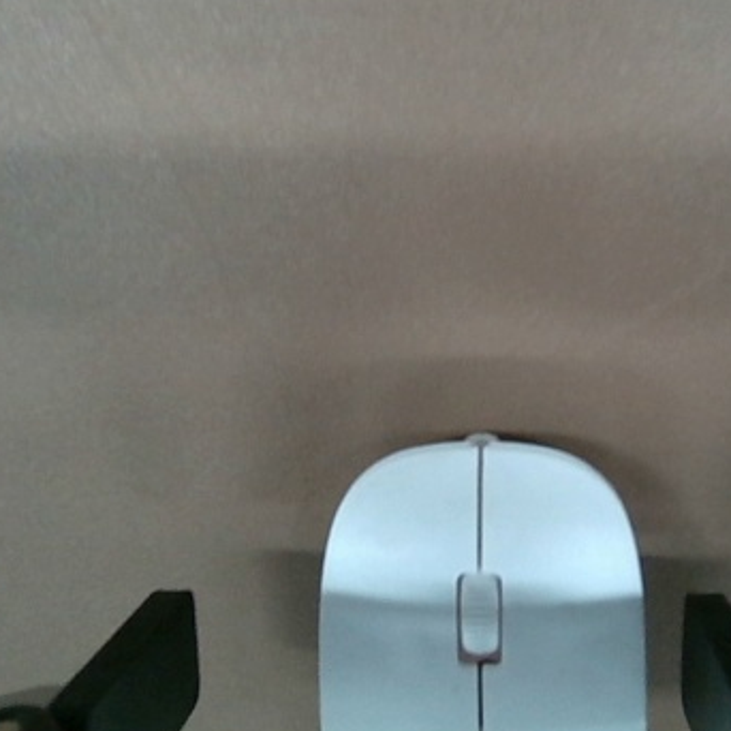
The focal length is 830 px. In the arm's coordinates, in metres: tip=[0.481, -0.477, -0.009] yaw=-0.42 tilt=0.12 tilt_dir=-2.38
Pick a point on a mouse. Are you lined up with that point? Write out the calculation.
Mouse: at (481, 633)
Spot straight below the gripper: (439, 640)
Offset right in the image ≈ 0.010 m
Offset up in the image ≈ 0.017 m
Image right, in the arm's axes = (cos(yaw), sin(yaw)) = (cos(-0.42), sin(-0.42)) = (0.913, -0.408)
Image up, in the arm's axes = (-sin(yaw), cos(yaw)) = (0.408, 0.913)
Move = offset right · image right + offset up · image up = 0.010 · (0.913, -0.408) + 0.017 · (0.408, 0.913) = (0.016, 0.011) m
New position = tip + move = (0.481, -0.477) + (0.016, 0.011) = (0.497, -0.466) m
Length of the move = √(0.016² + 0.011²) = 0.019 m
Lined up (within 0.02 m)? 0.019 < 0.02, so yes
